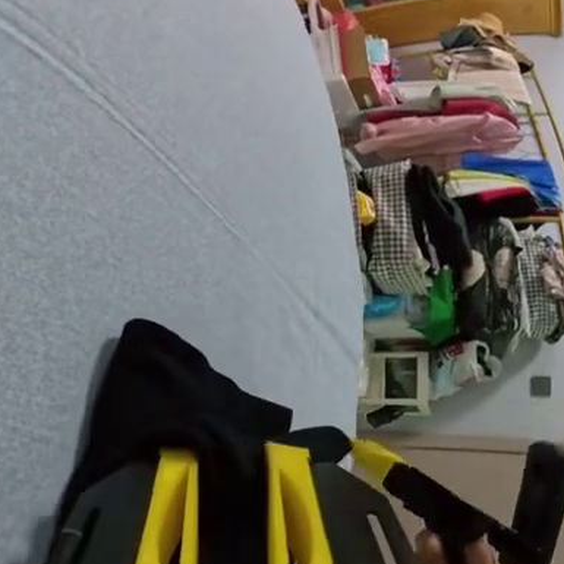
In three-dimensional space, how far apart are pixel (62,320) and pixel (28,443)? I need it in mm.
55 mm.
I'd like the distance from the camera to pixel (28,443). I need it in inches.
5.3 in.
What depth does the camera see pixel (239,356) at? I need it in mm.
295 mm.
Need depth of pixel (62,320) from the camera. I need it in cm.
16.3 cm.
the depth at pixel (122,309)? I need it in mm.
197 mm.
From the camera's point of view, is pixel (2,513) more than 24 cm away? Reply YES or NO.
NO.
